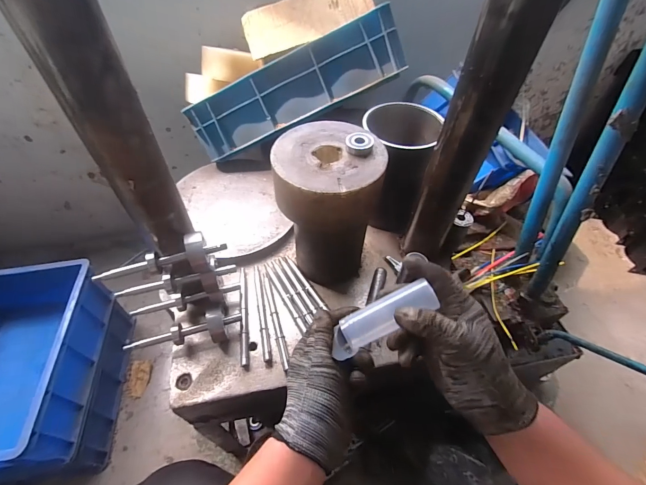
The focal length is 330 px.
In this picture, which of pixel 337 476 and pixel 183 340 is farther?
pixel 337 476

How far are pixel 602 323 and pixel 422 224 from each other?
86.1cm

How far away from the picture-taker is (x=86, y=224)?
116.4cm

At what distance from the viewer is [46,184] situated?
96.8cm

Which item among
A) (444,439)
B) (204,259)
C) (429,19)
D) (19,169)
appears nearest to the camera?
(204,259)

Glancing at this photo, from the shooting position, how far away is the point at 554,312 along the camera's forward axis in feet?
2.100

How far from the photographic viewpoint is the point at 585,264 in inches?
44.54

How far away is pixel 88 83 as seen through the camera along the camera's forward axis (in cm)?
26.0

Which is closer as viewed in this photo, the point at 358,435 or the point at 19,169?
the point at 358,435

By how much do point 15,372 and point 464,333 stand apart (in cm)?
100.9

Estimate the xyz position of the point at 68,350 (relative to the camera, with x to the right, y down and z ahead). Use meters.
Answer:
(-0.524, 0.222, 0.655)

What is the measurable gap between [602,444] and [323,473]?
106.9 cm

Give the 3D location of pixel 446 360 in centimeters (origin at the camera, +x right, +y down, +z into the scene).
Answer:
(10.9, 10.5, 30.0)

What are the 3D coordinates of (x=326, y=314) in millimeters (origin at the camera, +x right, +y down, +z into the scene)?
(3, 82, 376)

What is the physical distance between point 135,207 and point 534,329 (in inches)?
26.64

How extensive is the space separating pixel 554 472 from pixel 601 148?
14.48 inches

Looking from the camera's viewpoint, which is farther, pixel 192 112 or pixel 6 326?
pixel 6 326

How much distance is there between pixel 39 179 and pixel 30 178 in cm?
2.3

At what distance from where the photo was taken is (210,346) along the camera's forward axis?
48.2cm

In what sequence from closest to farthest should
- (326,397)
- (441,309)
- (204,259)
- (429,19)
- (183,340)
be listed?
1. (326,397)
2. (441,309)
3. (204,259)
4. (183,340)
5. (429,19)

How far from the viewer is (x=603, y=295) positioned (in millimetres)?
1075

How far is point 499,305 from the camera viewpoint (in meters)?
0.636

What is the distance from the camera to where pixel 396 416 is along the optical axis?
2.579 feet
